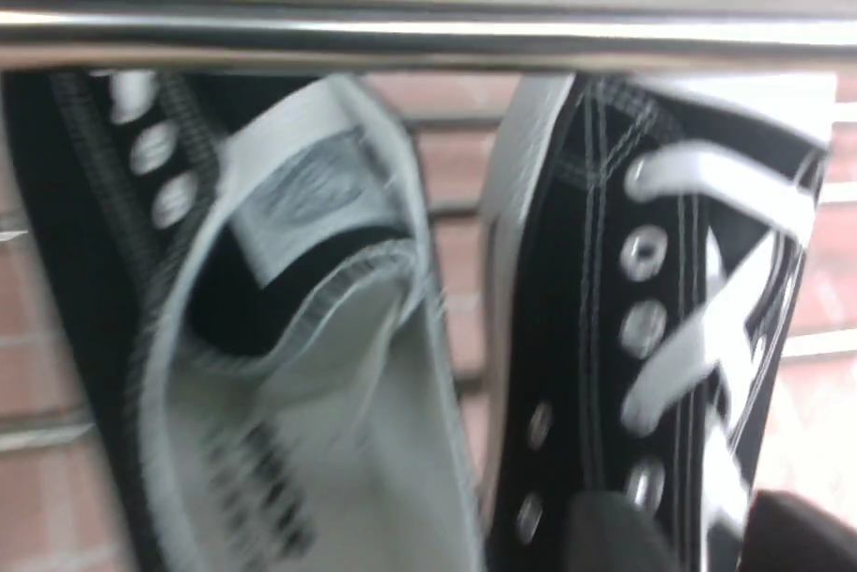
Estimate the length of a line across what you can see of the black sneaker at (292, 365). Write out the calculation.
Physical span ≈ 7.3 cm
Opposite edges: (87, 401), (443, 340)
Apparent span = √((443 - 87)² + (401 - 340)²) = 361 px
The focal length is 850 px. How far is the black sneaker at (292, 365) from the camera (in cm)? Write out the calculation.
Depth = focal length · physical span / apparent span = 850 · 7.3 / 361 = 17.2 cm
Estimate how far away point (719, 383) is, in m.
0.18
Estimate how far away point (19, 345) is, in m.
0.29
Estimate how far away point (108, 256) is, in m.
0.17
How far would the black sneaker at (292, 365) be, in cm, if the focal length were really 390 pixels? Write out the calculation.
Depth = focal length · physical span / apparent span = 390 · 7.3 / 361 = 7.9 cm
